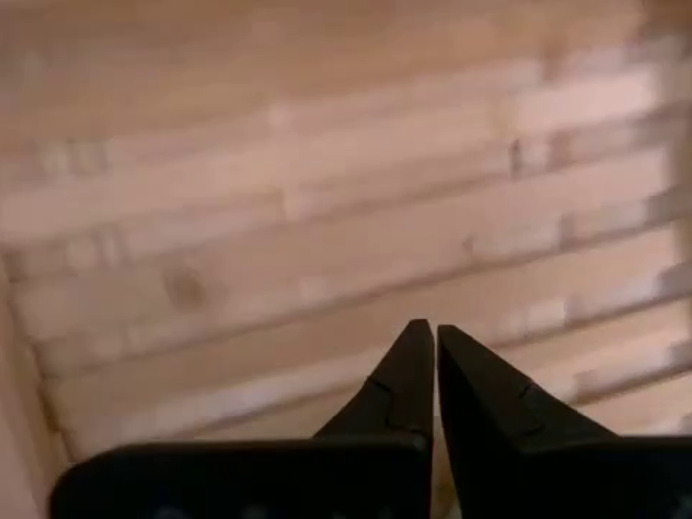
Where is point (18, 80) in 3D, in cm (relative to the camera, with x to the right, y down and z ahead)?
(-8.4, -4.6, 13.1)

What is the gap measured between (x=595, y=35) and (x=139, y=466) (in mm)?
162

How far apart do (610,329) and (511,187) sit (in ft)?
0.20

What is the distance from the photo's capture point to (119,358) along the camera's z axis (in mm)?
141

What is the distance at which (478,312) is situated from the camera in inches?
5.74

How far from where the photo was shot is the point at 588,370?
15.0cm

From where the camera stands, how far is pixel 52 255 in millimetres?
138

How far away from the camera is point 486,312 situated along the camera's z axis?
0.15 m

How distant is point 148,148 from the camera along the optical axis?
13.6 cm

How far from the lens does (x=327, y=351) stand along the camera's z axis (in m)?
0.14

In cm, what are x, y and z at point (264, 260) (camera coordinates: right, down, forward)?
(-2.3, 0.0, 14.0)

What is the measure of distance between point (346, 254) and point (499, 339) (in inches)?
2.24

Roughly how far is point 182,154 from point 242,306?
0.05m

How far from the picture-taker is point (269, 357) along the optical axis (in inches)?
5.65

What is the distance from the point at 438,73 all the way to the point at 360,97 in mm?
25

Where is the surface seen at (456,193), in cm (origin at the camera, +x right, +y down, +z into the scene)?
(3.4, -2.0, 14.1)

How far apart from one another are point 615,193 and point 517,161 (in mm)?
36

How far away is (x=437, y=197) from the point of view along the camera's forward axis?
0.14m
